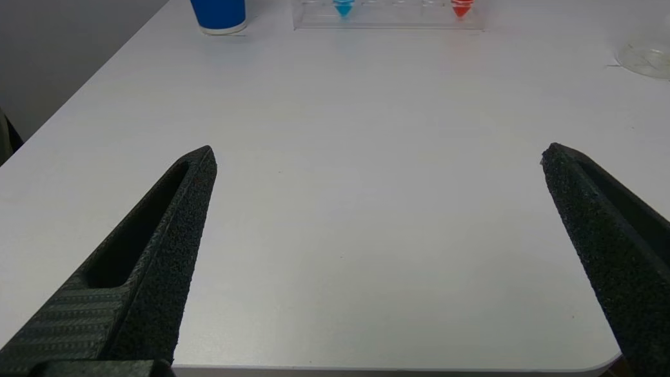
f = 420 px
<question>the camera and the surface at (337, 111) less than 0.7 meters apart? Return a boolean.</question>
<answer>true</answer>
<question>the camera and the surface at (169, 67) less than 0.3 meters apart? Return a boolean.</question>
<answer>false</answer>
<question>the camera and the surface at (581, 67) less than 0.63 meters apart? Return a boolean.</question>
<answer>true</answer>
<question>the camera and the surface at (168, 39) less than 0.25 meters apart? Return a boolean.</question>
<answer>false</answer>
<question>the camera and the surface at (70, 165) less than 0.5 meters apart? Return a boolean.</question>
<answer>true</answer>
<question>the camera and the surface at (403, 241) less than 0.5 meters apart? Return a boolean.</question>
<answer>true</answer>
